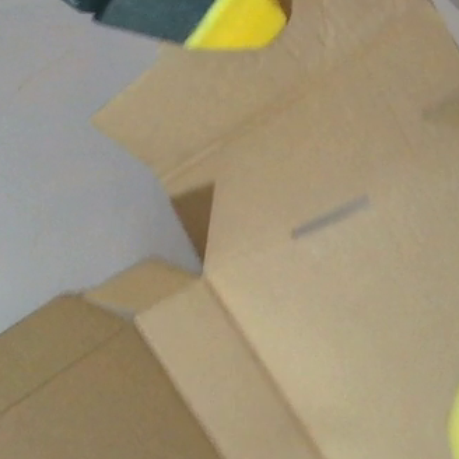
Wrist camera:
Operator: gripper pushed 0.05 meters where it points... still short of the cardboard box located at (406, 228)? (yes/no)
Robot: yes
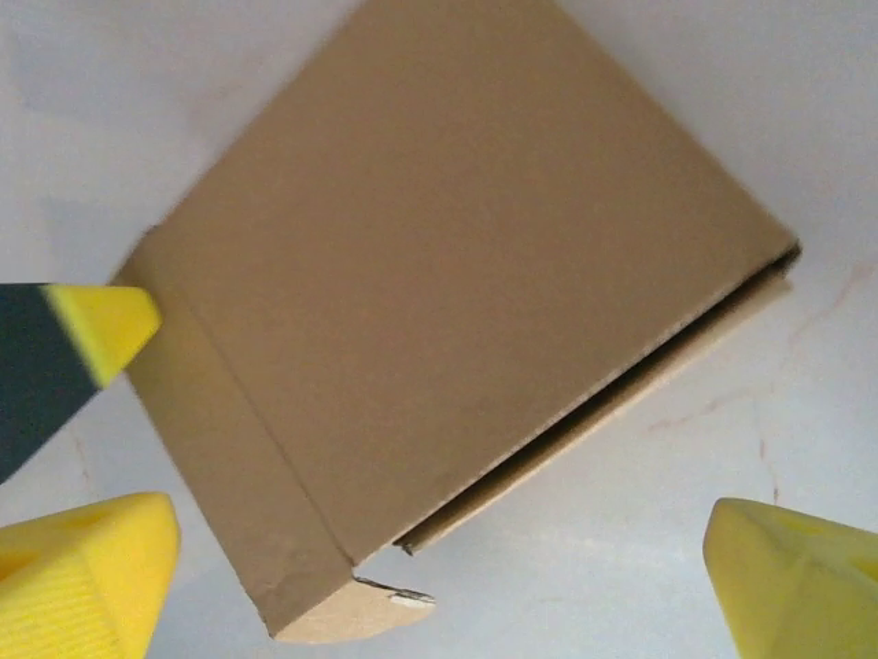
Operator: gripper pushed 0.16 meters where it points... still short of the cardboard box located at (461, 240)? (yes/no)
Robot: no
